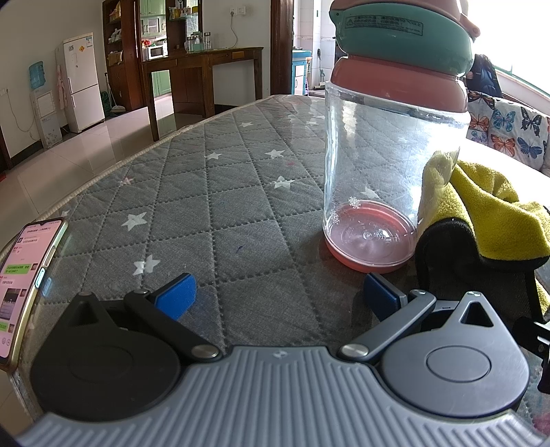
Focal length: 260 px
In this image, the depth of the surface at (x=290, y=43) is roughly 2.10 meters.
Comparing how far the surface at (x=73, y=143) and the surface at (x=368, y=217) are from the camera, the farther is the surface at (x=73, y=143).
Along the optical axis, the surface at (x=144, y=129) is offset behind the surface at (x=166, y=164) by 2.21 meters.
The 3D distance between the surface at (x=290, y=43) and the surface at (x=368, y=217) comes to 2.58 meters.
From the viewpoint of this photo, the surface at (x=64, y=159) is 2.08 meters away.
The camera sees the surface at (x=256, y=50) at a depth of 1.96 meters.
